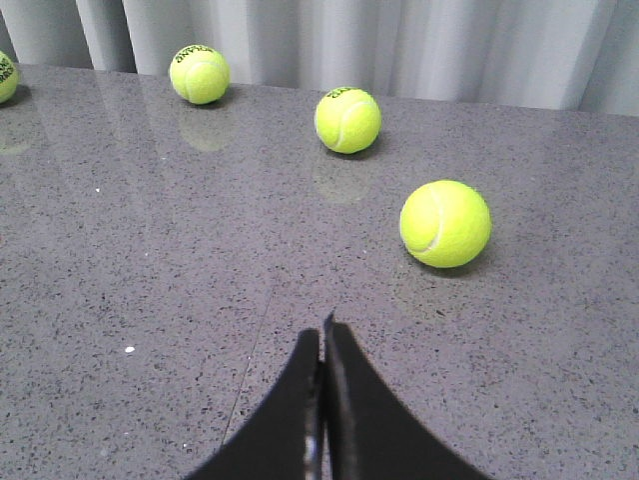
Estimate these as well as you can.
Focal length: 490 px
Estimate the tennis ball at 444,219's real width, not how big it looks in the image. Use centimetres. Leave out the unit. 6.6
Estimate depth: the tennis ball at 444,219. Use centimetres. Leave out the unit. 35.2
